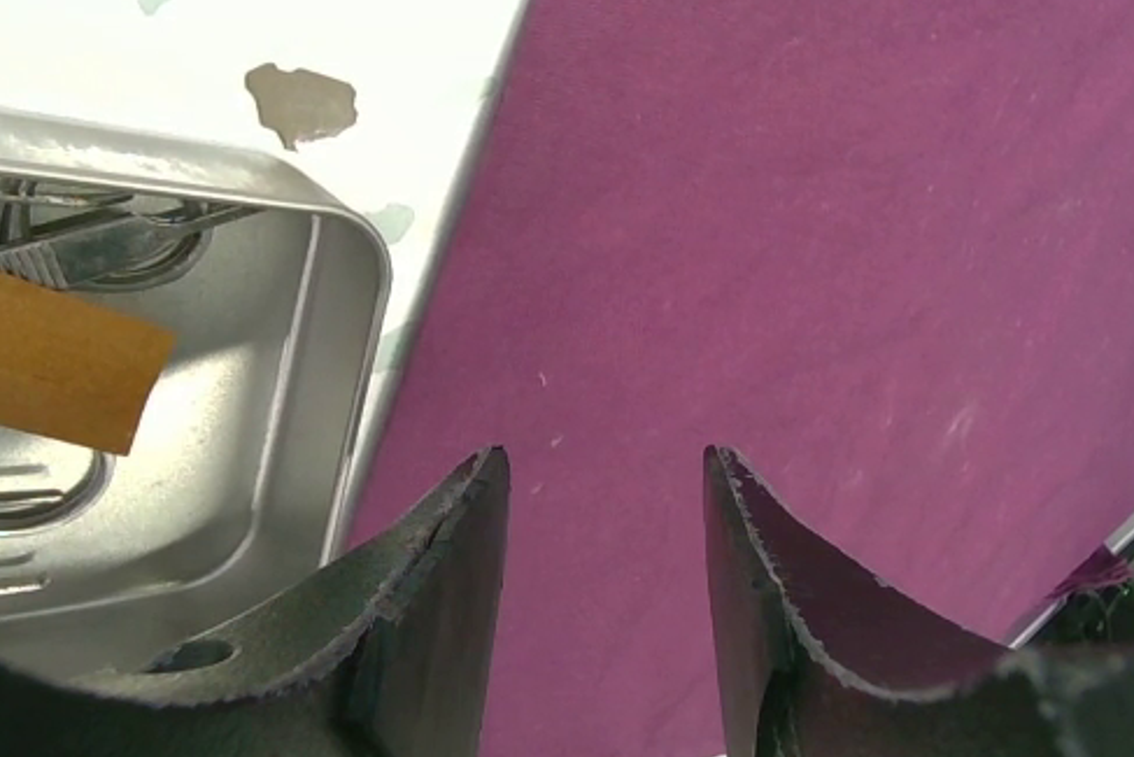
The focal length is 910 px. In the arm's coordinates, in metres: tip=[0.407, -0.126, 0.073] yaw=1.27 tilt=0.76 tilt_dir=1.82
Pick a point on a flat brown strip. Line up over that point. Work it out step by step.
Flat brown strip: at (15, 345)
Where the gripper would land: (441, 323)
Gap right in the picture ≈ -0.071 m
Gap up in the picture ≈ 0.023 m, after correcting for the viewing angle (in raw pixels, the point is below the landing spot)
Picture right, in the arm's axes = (cos(yaw), sin(yaw)) = (cos(1.27), sin(1.27)) = (0.296, 0.955)
Picture up, in the arm's axes = (-sin(yaw), cos(yaw)) = (-0.955, 0.296)
Move = gap right × picture right + gap up × picture up = -0.071 × (0.296, 0.955) + 0.023 × (-0.955, 0.296) = (-0.043, -0.061) m
Goal = tip + move = (0.407, -0.126) + (-0.043, -0.061) = (0.364, -0.187) m
Distance to move = √((-0.043)² + (-0.061)²) = 0.075 m
Already lined up (within 0.02 m)? 0.075 ≥ 0.02, so no
